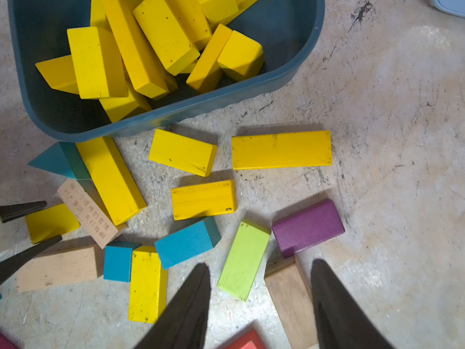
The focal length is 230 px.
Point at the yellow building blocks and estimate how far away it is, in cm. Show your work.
Position in the image: (164, 30)
Edges: (150, 44), (181, 25)
Size in pixels = sqrt((181 - 150)^2 + (44 - 25)^2) = 36 px
Real size: about 3.0 cm
Depth = focal length * real size / size in pixels = 230 * 3.0 / 36 = 19.2 cm
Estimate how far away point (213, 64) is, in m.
0.20
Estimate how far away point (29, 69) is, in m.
0.18
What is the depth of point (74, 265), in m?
0.22
